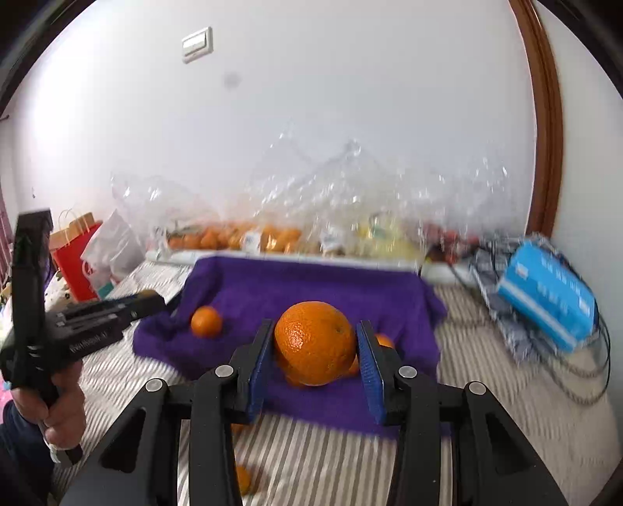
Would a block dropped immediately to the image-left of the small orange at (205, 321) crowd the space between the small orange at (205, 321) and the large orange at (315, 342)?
no
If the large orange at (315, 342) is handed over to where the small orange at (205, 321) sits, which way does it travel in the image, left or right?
left
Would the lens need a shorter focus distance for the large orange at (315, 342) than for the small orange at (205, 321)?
yes
